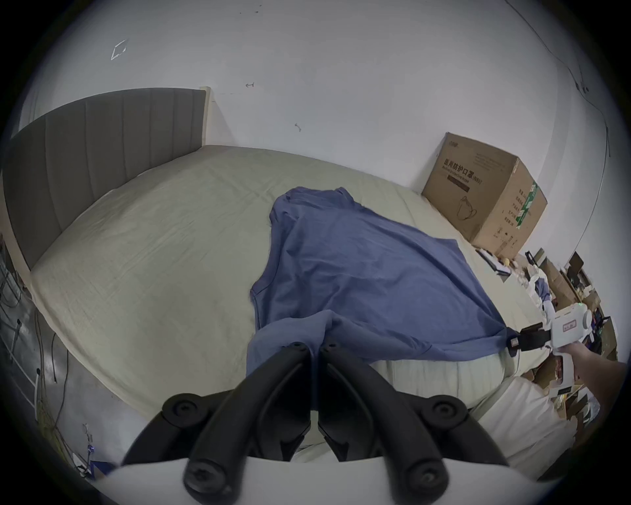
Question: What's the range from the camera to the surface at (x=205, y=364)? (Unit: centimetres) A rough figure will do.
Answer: 16

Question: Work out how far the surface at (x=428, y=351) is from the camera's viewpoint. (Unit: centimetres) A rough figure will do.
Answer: 22

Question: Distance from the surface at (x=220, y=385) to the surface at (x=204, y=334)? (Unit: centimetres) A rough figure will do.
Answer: 6

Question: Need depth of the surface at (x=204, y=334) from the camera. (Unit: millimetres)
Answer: 185

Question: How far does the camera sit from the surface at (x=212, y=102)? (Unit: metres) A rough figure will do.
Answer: 0.76

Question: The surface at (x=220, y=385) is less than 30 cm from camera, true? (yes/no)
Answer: yes

